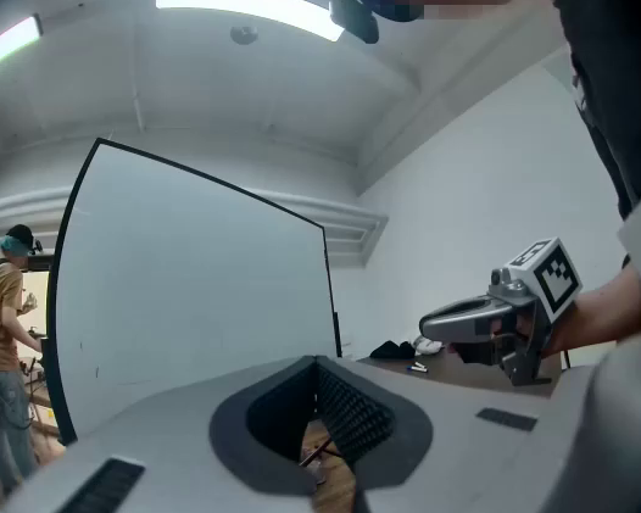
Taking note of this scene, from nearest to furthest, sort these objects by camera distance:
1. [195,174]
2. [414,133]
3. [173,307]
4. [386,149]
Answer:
[173,307] < [195,174] < [414,133] < [386,149]

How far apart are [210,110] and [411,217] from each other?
8.400 feet

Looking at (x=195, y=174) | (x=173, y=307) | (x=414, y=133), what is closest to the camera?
(x=173, y=307)

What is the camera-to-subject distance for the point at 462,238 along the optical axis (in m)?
1.302

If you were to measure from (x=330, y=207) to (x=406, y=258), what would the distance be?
91.8cm

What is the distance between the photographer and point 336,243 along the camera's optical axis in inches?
90.46

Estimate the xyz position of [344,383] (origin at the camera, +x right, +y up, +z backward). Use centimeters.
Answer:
(1.2, -5.8, -7.4)

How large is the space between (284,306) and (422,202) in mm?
1610

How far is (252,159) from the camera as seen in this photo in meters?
1.931

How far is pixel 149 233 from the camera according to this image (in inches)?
17.25

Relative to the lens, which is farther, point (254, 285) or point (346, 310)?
point (346, 310)

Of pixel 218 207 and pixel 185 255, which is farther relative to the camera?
pixel 218 207

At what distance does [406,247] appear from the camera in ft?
5.934

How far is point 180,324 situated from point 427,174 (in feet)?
6.940

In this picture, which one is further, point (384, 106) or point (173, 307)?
point (384, 106)

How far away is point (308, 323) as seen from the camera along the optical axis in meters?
0.947

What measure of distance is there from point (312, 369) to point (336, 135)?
284.5cm

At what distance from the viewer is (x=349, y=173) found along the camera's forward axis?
257.7cm

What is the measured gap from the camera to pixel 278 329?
773 mm

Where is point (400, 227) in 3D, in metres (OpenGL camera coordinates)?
(0.850, 0.317, -1.887)

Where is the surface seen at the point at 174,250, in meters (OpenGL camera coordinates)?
(-0.471, 0.026, -0.499)

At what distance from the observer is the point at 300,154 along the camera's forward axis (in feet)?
7.459

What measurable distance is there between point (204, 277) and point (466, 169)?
192.6 centimetres
